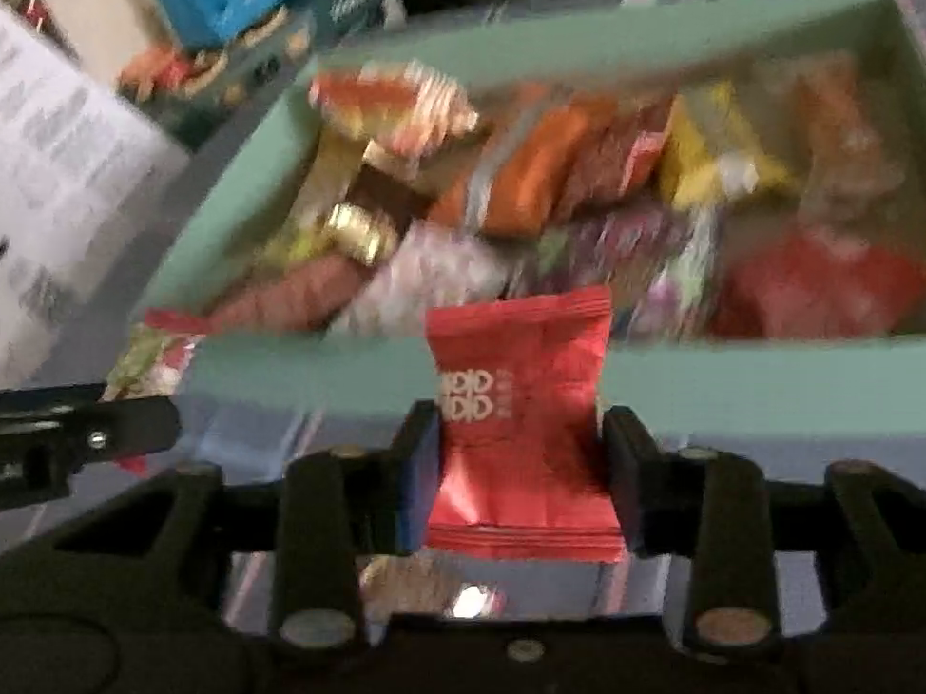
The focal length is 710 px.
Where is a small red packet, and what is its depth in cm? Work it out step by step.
Position in the image: (519, 367)
Edge pixels: (524, 298), (524, 558)
Span in the image = 558 − 298 = 260 px
Real span ≈ 5.6 cm
Distance from the camera = focal length × real span / span in the image = 710 × 5.6 / 260 = 15.3 cm
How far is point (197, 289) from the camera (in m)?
0.36
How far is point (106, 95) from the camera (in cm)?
64.2
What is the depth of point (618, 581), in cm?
22.7
